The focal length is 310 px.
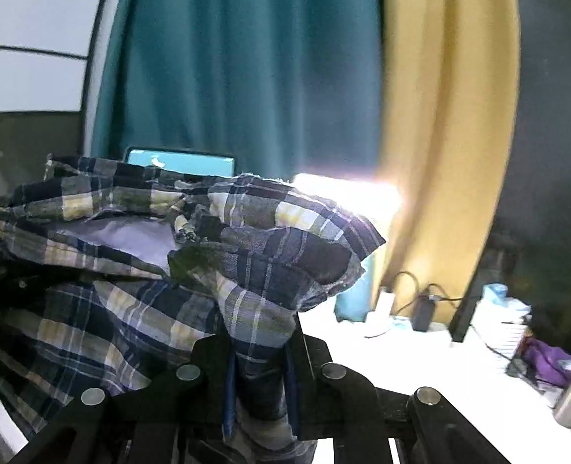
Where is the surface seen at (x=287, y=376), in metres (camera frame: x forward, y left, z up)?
(0.083, -0.001, -0.042)

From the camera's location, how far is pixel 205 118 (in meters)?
0.643

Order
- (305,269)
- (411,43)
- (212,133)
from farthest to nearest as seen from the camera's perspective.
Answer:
(212,133) > (411,43) > (305,269)

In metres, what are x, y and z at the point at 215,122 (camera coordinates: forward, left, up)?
(0.643, 0.154, 0.247)

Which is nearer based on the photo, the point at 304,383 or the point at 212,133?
the point at 304,383

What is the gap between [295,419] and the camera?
6.8 centimetres

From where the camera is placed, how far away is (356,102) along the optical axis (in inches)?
17.38

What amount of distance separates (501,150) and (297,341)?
20.86 inches

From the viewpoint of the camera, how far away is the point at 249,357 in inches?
3.49

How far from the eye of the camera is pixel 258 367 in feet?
0.291

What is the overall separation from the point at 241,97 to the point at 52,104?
16.51 inches

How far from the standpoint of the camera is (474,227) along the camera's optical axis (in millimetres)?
496

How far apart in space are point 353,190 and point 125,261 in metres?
0.354

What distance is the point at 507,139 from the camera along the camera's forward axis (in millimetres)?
411

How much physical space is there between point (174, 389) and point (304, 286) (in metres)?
0.050

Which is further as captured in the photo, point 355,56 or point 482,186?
point 482,186

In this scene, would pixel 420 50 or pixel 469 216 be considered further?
pixel 469 216

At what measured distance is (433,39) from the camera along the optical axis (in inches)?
16.29

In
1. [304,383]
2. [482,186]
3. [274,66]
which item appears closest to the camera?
[304,383]

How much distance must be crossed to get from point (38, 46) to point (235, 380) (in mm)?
731

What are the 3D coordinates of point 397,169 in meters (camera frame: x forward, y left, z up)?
(0.477, -0.186, 0.103)

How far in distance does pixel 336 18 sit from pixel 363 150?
235 mm

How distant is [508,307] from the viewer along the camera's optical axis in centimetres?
43.1
